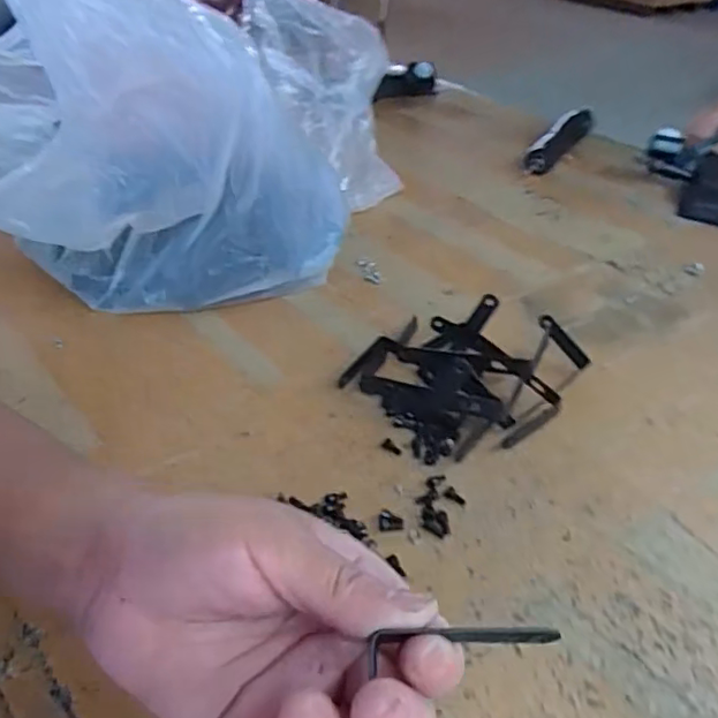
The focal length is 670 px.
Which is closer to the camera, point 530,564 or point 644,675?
point 644,675

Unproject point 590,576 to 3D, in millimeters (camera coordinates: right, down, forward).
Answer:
(121, 114, 360)

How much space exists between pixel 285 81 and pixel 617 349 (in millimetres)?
368

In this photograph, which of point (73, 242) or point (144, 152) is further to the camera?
point (73, 242)

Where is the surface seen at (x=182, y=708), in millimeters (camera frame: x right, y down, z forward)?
(-51, 101, 192)

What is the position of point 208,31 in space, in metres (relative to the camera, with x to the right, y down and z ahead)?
(-0.087, -0.189, 0.381)

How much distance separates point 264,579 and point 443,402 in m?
0.263

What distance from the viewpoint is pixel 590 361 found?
19.57 inches

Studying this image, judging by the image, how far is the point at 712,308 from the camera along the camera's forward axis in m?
0.606

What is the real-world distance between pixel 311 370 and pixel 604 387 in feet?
0.681

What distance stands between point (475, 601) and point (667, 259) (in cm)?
46.5

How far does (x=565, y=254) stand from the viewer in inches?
25.71

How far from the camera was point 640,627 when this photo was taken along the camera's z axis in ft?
1.109

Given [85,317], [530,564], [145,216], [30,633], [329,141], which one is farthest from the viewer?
[329,141]

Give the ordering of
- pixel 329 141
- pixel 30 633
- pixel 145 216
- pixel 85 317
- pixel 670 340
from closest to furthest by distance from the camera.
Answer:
pixel 30 633, pixel 145 216, pixel 85 317, pixel 670 340, pixel 329 141

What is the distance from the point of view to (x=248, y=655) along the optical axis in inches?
7.65

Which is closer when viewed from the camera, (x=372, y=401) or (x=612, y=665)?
(x=612, y=665)

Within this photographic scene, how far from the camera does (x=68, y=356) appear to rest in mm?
474

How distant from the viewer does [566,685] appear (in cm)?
31.0

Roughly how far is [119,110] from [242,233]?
5.17 inches

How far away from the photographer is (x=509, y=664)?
1.037 ft

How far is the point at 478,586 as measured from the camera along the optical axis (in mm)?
348

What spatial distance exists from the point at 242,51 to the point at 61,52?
4.30 inches
